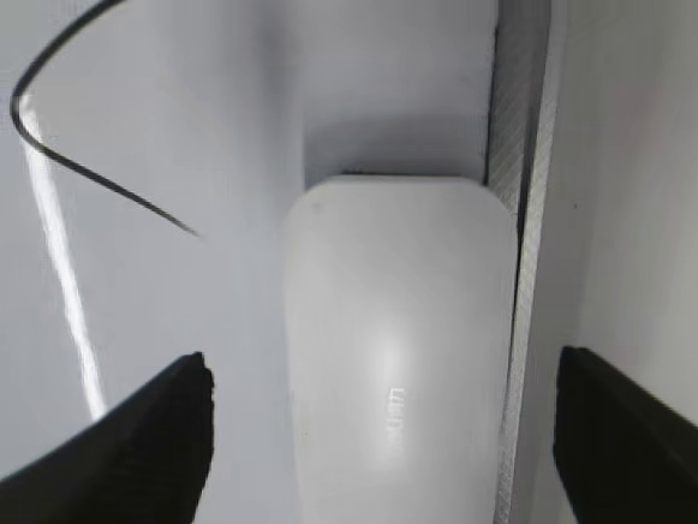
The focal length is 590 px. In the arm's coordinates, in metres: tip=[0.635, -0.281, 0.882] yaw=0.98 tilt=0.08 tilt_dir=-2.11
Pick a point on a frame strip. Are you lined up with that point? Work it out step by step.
Frame strip: pixel (525, 240)
Spot straight below the gripper: (391, 289)
Offset right in the image ≈ 0.041 m
Offset up in the image ≈ 0.006 m
Image right, in the arm's axes = (cos(yaw), sin(yaw)) = (cos(0.98), sin(0.98)) = (0.557, 0.830)
Image up, in the arm's axes = (-sin(yaw), cos(yaw)) = (-0.830, 0.557)
Move = offset right · image right + offset up · image up = 0.041 · (0.557, 0.830) + 0.006 · (-0.830, 0.557) = (0.018, 0.037) m
Target = tip + move = (0.635, -0.281) + (0.018, 0.037) = (0.653, -0.244) m
Distance to move = √(0.018² + 0.037²) = 0.041 m
Lined up (within 0.02 m)? 0.041 ≥ 0.02, so no
